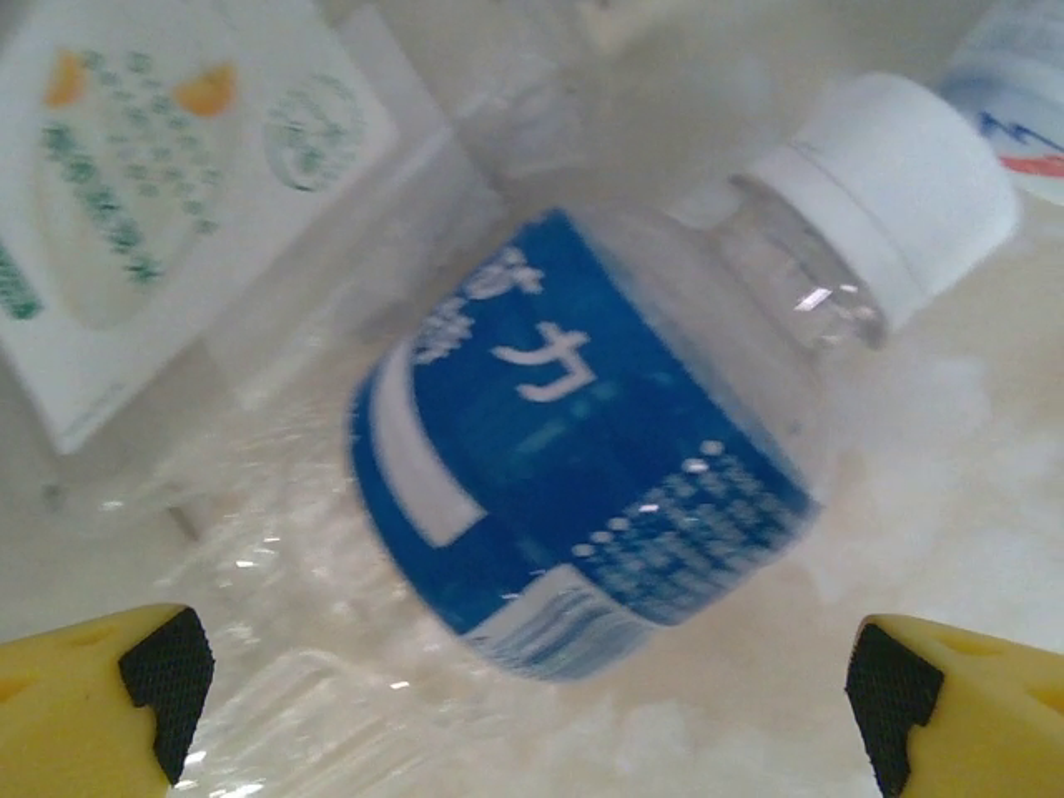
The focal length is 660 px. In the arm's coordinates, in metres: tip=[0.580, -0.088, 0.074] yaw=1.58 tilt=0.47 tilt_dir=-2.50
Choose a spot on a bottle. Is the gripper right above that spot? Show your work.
Bottle: pixel (592, 441)
Going straight down, the gripper lands at: (526, 643)
Offset right in the picture ≈ 0.011 m
Offset up in the picture ≈ 0.031 m
Picture right, in the arm's axes = (cos(yaw), sin(yaw)) = (cos(1.58), sin(1.58)) = (-0.009, 1.000)
Picture up, in the arm's axes = (-sin(yaw), cos(yaw)) = (-1.000, -0.009)
Move = offset right * picture right + offset up * picture up = 0.011 * (-0.009, 1.000) + 0.031 * (-1.000, -0.009) = (-0.031, 0.011) m
Goal = tip + move = (0.580, -0.088) + (-0.031, 0.011) = (0.549, -0.077) m
Distance to move = sqrt((-0.031)^2 + 0.011^2) = 0.033 m
Lined up (within 0.02 m)? 0.033 >= 0.02, so no
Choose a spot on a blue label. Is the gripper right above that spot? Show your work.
Blue label: pixel (562, 494)
Going straight down, the gripper lands at: (526, 643)
Offset right in the picture ≈ 0.008 m
Offset up in the picture ≈ 0.025 m
Picture right, in the arm's axes = (cos(yaw), sin(yaw)) = (cos(1.58), sin(1.58)) = (-0.009, 1.000)
Picture up, in the arm's axes = (-sin(yaw), cos(yaw)) = (-1.000, -0.009)
Move = offset right * picture right + offset up * picture up = 0.008 * (-0.009, 1.000) + 0.025 * (-1.000, -0.009) = (-0.025, 0.008) m
Goal = tip + move = (0.580, -0.088) + (-0.025, 0.008) = (0.555, -0.080) m
Distance to move = sqrt((-0.025)^2 + 0.008^2) = 0.026 m
Lined up (within 0.02 m)? 0.026 >= 0.02, so no
